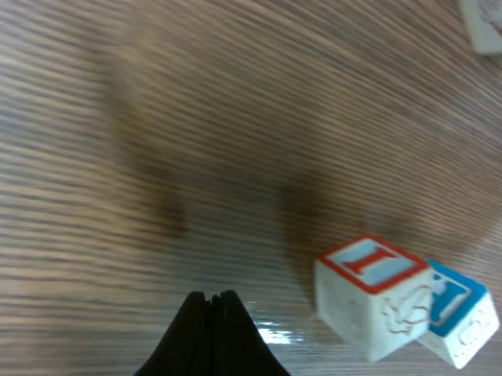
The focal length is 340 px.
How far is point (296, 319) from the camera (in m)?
0.145
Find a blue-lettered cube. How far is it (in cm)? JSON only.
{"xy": [463, 318], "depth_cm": 14.0}
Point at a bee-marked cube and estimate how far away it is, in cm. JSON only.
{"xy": [373, 280], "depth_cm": 11.9}
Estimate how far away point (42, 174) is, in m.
0.090
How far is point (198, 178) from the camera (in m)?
0.108
